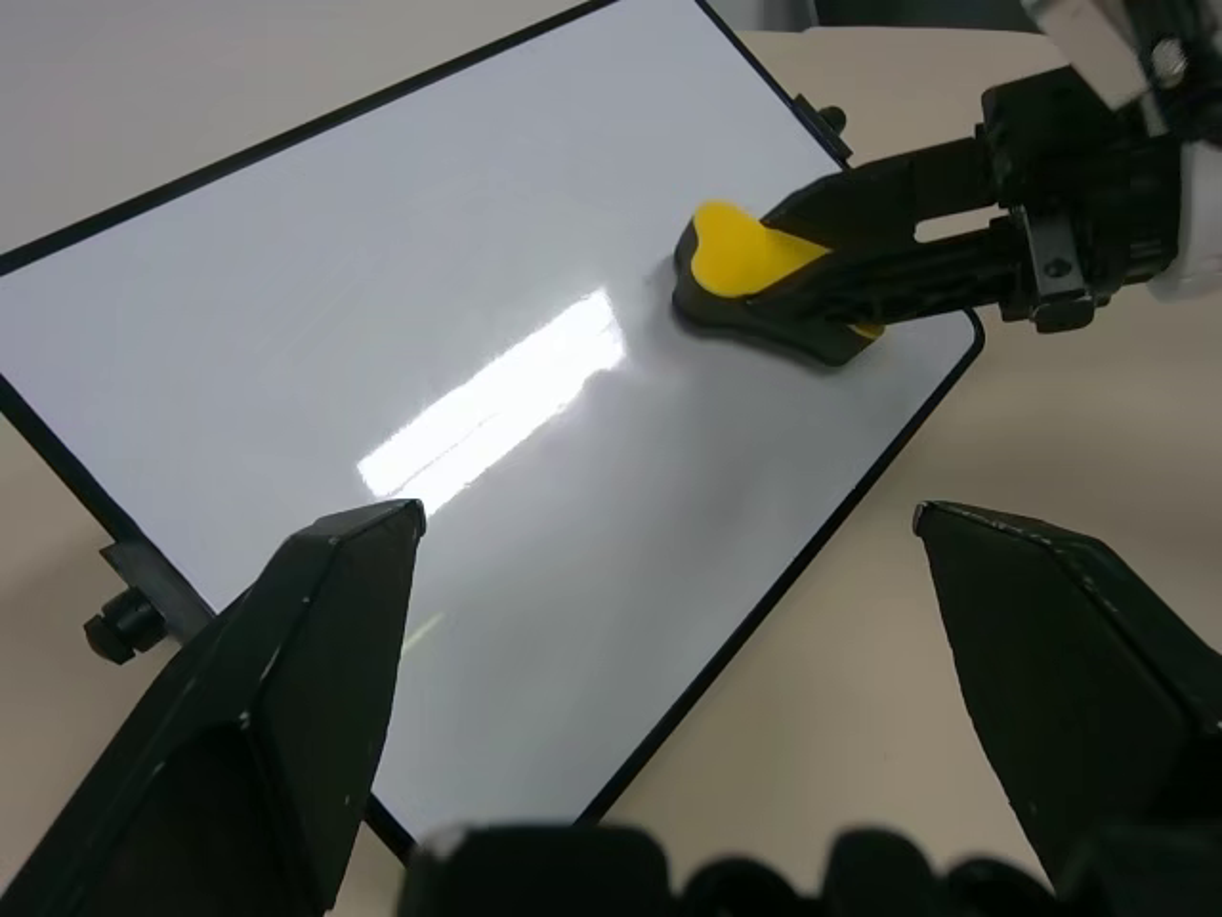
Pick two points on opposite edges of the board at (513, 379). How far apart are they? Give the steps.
Physical size ≈ 19.5 cm
Endpoints: (291, 142), (749, 631)
Apparent size = √((749 - 291)² + (631 - 142)²) = 670 px
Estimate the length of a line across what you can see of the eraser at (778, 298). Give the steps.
Physical size ≈ 7.0 cm
Endpoints: (674, 250), (871, 342)
Apparent size = √((871 - 674)² + (342 - 250)²) = 217 px
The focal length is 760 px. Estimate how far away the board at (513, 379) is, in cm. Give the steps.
Distance = focal length × physical size / apparent size = 760 × 19.5 / 670 = 22.1 cm
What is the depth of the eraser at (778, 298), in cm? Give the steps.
Distance = focal length × physical size / apparent size = 760 × 7.0 / 217 = 24.5 cm
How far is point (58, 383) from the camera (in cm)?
17.4
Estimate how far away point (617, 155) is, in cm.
26.2
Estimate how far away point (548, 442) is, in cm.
21.7
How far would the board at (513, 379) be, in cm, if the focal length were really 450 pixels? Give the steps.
Distance = focal length × physical size / apparent size = 450 × 19.5 / 670 = 13.1 cm
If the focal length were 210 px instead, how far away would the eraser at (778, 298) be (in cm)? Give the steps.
Distance = focal length × physical size / apparent size = 210 × 7.0 / 217 = 6.8 cm
